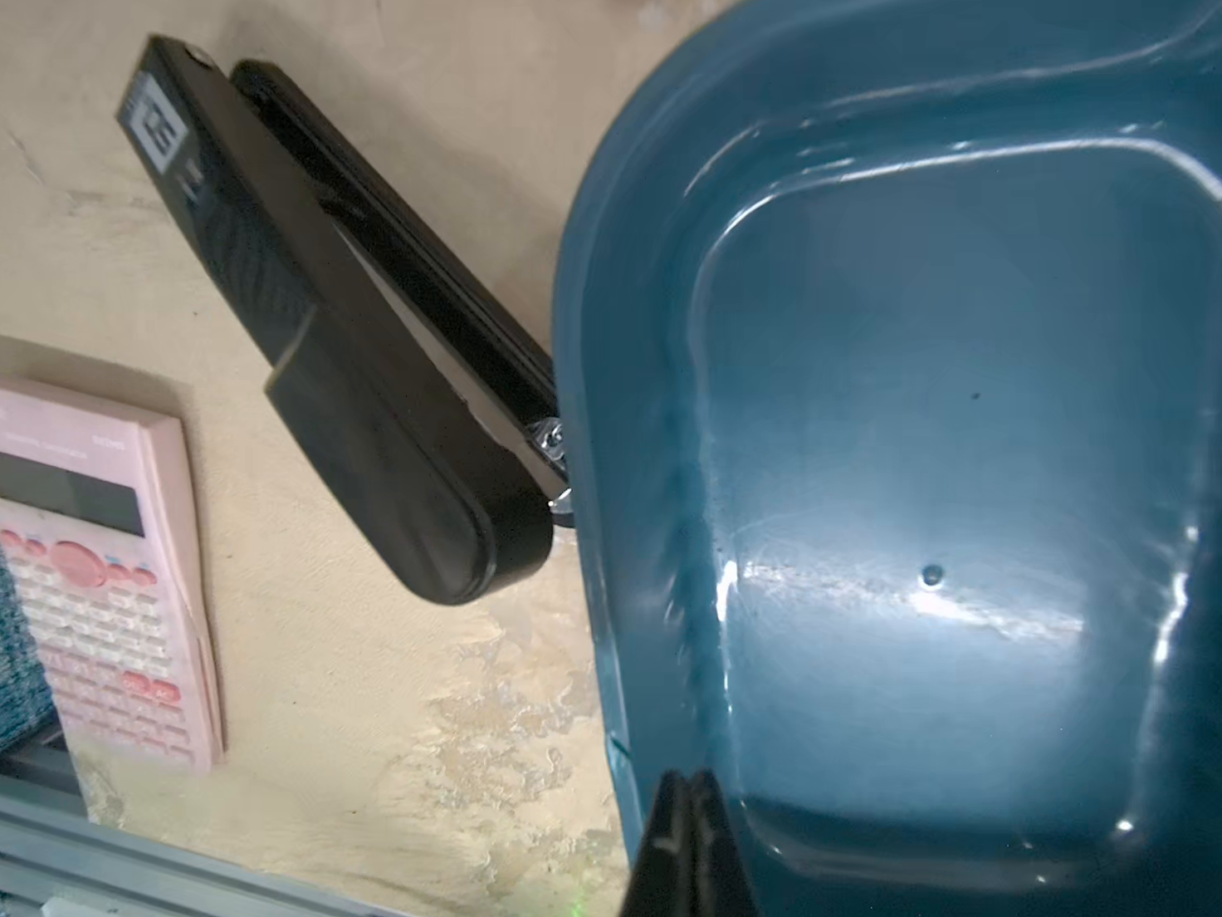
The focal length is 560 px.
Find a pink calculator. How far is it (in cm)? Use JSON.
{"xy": [77, 473], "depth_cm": 19.6}
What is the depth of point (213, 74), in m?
0.140
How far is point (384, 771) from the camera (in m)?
0.237
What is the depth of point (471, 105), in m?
0.151
